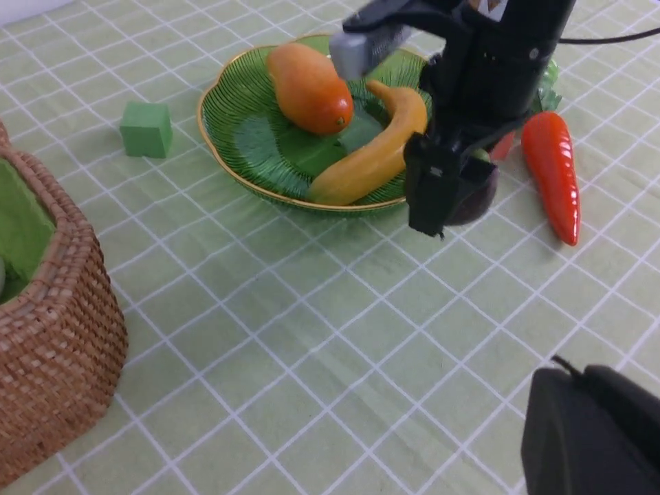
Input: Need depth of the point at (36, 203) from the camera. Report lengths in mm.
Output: 349 mm
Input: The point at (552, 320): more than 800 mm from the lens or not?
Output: Nope
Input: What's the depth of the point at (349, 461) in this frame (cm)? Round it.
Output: 38 cm
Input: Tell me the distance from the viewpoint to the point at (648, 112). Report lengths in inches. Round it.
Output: 24 in
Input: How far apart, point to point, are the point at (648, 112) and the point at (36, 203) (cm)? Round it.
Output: 56 cm
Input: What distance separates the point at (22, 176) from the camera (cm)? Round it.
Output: 36 cm
